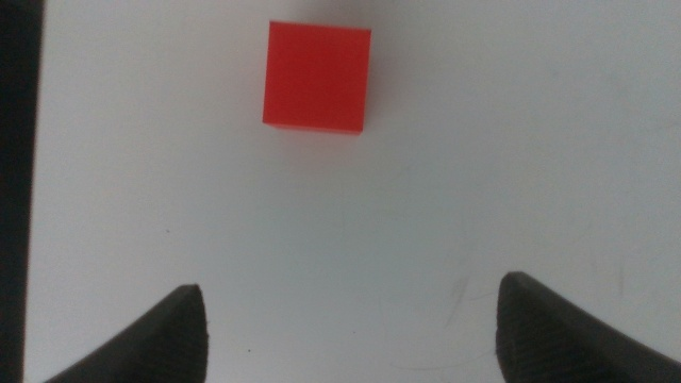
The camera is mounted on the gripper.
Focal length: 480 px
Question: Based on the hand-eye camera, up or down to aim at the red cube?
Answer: Up, in the camera frame.

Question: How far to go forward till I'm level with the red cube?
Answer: Around 13.2 centimetres forward.

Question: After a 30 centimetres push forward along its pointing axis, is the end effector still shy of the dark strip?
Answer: No.

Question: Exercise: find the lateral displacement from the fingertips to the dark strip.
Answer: Close to 19.5 centimetres left.

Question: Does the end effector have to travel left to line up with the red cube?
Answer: Yes.

